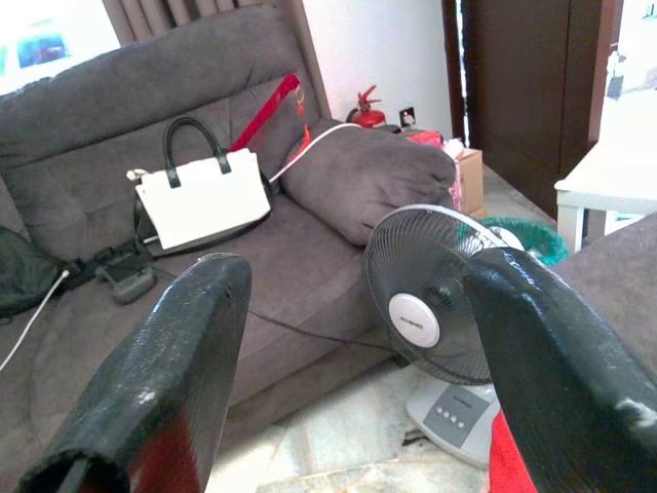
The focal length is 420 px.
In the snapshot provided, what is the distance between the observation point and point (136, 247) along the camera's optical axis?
0.994 metres

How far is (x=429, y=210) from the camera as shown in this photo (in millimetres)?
681

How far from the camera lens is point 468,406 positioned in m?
0.918

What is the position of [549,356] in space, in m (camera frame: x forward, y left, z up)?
(0.067, -0.036, -0.018)

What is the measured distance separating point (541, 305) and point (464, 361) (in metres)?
0.677

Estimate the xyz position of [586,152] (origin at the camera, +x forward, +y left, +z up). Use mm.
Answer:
(1235, -784, 284)

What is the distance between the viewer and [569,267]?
0.485 metres

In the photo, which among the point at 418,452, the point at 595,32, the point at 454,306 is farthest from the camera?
the point at 595,32

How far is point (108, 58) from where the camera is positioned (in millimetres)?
1103

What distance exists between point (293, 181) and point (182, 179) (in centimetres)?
28.9

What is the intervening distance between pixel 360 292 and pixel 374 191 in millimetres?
211

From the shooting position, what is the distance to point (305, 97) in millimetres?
1255

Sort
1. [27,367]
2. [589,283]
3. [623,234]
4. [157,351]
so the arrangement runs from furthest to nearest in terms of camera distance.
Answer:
[27,367], [623,234], [589,283], [157,351]

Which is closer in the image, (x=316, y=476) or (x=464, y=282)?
(x=464, y=282)

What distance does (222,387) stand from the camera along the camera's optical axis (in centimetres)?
7.8

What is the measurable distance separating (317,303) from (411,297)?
0.221m

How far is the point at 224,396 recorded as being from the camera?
3.15 inches

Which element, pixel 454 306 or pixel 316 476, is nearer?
pixel 454 306

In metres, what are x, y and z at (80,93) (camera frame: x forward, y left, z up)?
(1.072, 0.642, 0.397)

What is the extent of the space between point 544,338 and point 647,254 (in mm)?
509

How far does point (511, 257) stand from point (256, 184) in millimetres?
1014

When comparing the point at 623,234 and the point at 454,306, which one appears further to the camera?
the point at 454,306

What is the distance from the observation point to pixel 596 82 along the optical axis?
1.141 m
